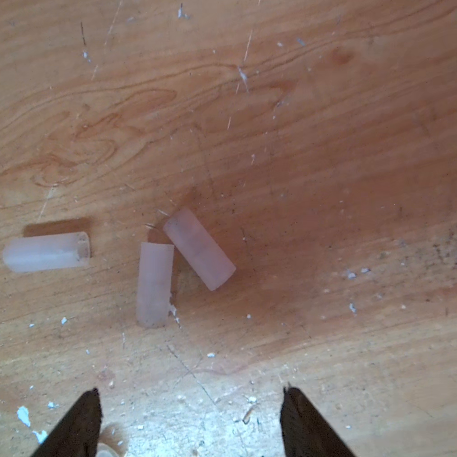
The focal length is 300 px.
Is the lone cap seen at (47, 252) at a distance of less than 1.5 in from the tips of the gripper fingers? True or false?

False

